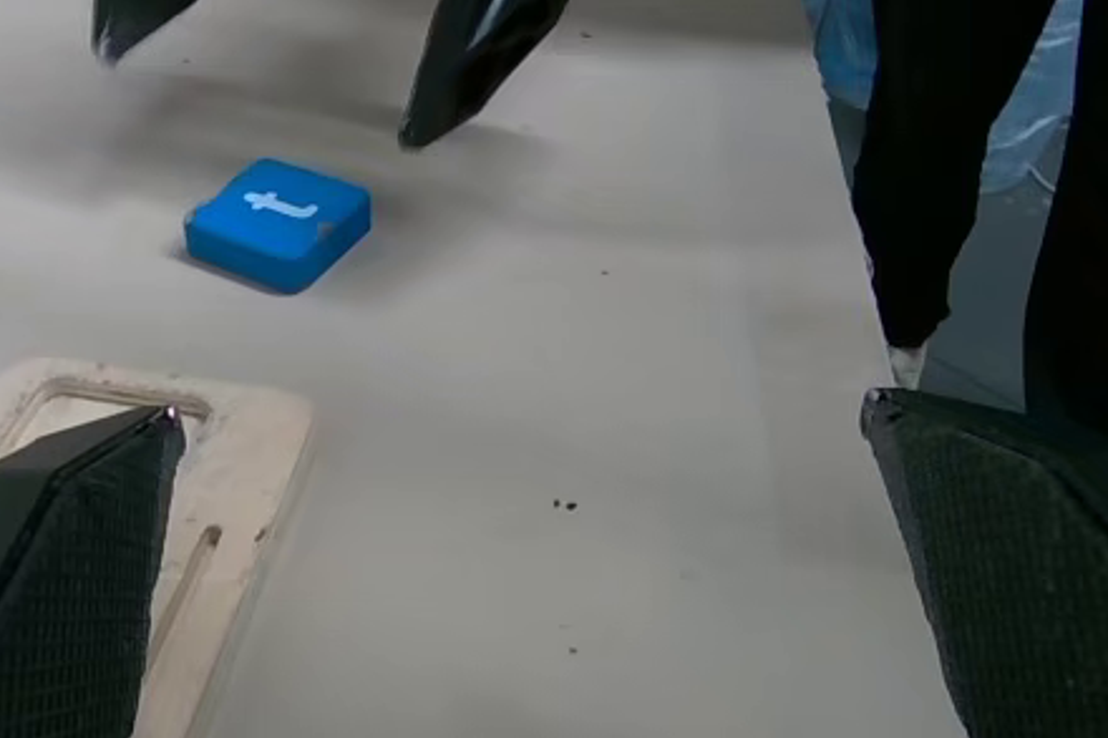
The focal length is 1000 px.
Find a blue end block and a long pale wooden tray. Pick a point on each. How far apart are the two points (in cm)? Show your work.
Blue end block: at (278, 225), depth ≈ 21.4 cm
Long pale wooden tray: at (240, 472), depth ≈ 17.2 cm
Offset in the image plane ≈ 5.0 cm
Depth offset = 21.4 - 17.2 = 4.2 cm
Straight-line distance = √(offset in the image plane² + depth offset²) = √(5.0² + 4.2²) = 6.5 cm
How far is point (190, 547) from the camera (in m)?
0.160
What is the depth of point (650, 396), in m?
0.193
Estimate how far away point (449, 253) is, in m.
0.224
